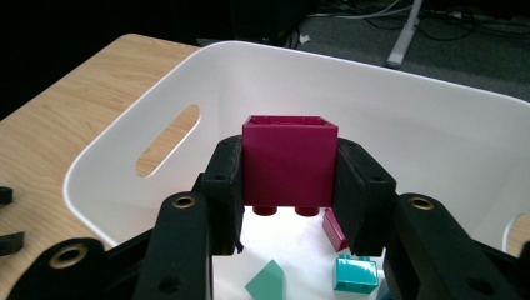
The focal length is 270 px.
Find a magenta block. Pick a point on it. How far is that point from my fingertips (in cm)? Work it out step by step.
Where the fingertips would meet: at (285, 165), depth ≈ 11.2 cm
Magenta block: at (330, 228), depth ≈ 26.2 cm
Ahead = object depth - fingertip depth = 26.2 - 11.2 = 15.0 cm
Right of the fingertips ≈ 5.5 cm
Down from the fingertips ≈ 6.9 cm
Distance = √(ahead² + right² + down²) = √(15.0² + 5.5² + 6.9²) = 17.4 cm
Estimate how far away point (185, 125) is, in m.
0.395
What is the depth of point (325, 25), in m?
1.835
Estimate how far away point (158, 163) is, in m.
0.356
